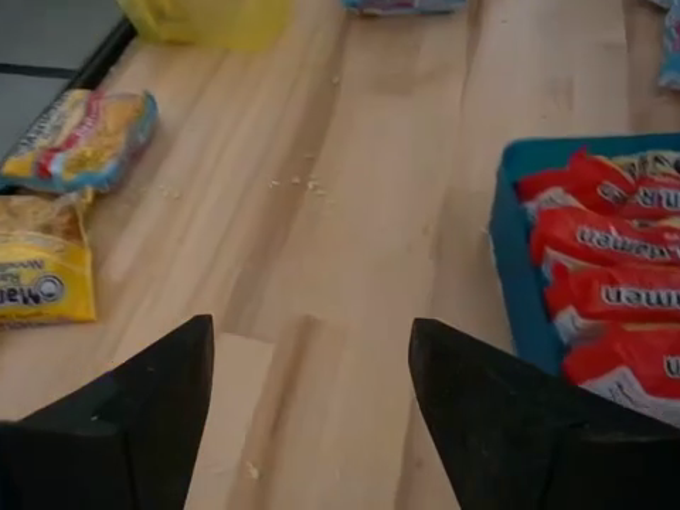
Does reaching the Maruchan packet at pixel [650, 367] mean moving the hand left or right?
right

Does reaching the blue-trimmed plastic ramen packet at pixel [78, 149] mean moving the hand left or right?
left

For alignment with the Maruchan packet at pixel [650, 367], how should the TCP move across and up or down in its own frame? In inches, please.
right: 5.1 inches, then down: 1.6 inches

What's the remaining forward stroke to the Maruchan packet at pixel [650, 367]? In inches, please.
1.9 inches

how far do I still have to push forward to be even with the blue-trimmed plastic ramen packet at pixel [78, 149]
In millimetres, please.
316 millimetres

